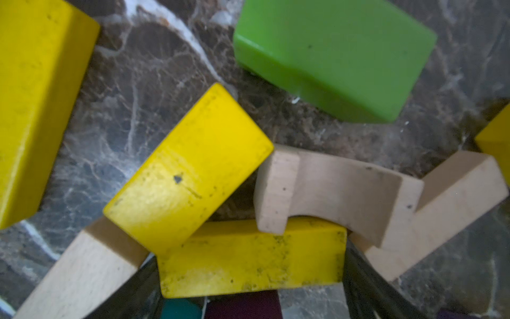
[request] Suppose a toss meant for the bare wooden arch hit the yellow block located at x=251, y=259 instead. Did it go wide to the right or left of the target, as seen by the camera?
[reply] Left.
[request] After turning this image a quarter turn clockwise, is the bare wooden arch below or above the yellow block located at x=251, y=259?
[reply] Below.
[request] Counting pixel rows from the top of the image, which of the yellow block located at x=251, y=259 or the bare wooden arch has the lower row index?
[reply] The bare wooden arch.
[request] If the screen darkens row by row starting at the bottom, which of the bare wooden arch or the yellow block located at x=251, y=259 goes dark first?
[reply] The yellow block.
